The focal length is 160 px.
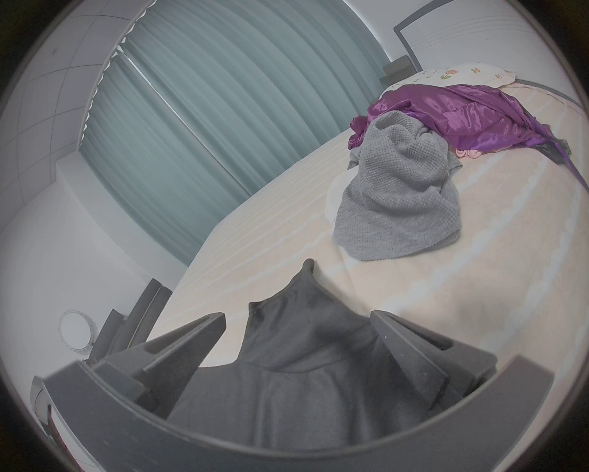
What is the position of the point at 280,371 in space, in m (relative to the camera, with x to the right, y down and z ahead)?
(-0.014, 0.139, 0.133)

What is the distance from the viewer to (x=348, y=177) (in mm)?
271

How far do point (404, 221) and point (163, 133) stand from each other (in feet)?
6.39

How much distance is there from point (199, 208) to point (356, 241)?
1.85 m

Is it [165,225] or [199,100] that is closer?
[199,100]

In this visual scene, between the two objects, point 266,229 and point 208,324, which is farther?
point 266,229

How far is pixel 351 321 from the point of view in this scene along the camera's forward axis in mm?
114

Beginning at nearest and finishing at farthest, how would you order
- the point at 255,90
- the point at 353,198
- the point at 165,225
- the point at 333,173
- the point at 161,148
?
the point at 353,198 → the point at 333,173 → the point at 255,90 → the point at 161,148 → the point at 165,225

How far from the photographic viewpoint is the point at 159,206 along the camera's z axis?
161.6 centimetres

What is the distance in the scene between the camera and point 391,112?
148 mm

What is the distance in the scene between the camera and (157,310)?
148.6 centimetres

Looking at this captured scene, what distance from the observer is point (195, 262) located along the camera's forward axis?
2.886 ft

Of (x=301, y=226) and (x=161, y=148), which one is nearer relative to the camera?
(x=301, y=226)

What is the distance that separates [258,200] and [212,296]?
1.982 feet

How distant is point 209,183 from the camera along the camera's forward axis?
1.43 metres

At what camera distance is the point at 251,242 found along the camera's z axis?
0.46m

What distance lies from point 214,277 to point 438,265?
0.53 m

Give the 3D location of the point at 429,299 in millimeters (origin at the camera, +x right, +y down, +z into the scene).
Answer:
(119, 56, 108)

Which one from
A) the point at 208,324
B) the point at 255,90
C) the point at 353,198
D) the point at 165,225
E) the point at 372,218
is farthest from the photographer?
the point at 165,225

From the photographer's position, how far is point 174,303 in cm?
59.4

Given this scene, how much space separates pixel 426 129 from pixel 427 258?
17.4 cm

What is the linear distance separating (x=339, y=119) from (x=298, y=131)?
34.9 cm

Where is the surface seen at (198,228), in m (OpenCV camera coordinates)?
(-1.180, -0.093, 1.786)
